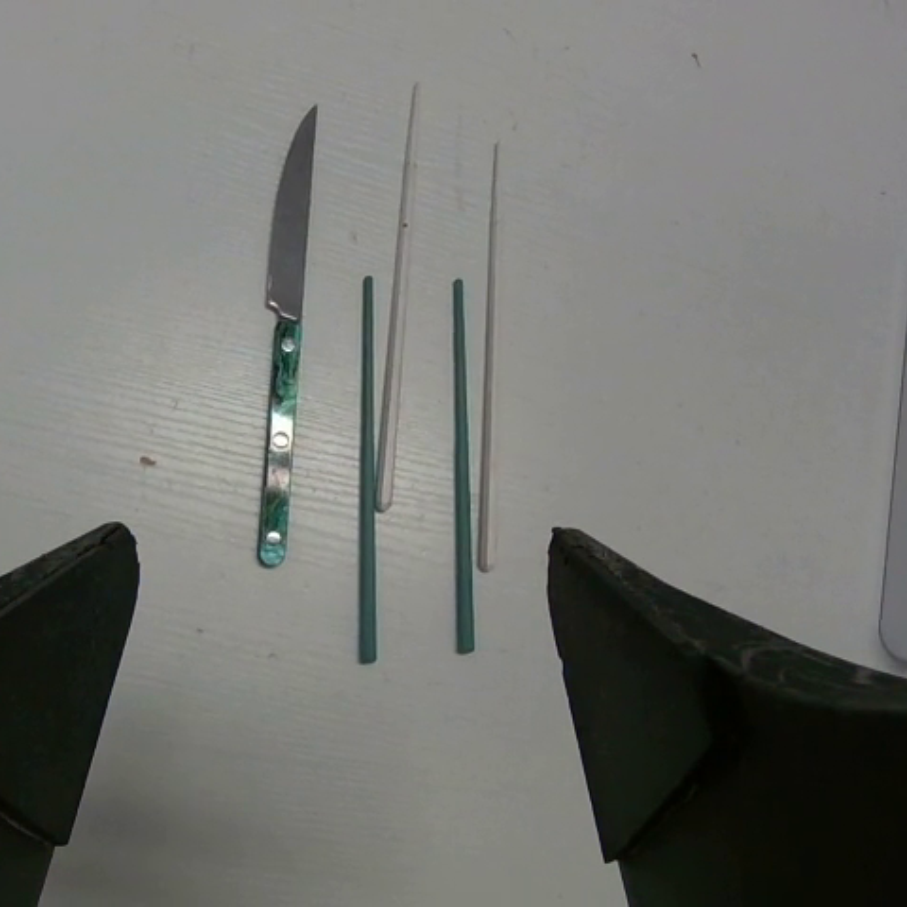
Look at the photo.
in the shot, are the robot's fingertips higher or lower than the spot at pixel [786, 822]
higher
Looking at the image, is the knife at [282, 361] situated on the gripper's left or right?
left
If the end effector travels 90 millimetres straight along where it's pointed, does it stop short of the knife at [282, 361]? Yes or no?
yes
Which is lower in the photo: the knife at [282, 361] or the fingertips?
the fingertips
